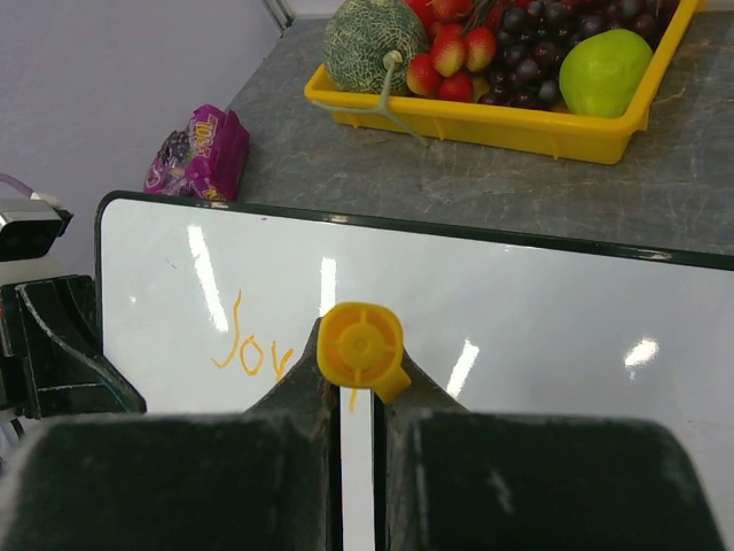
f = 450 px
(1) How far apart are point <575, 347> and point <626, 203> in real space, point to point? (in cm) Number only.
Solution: 24.4
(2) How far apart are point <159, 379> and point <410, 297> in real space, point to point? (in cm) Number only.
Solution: 19.0
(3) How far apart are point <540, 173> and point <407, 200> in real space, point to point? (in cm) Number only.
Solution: 13.4
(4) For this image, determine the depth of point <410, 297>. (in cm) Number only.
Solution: 21.9
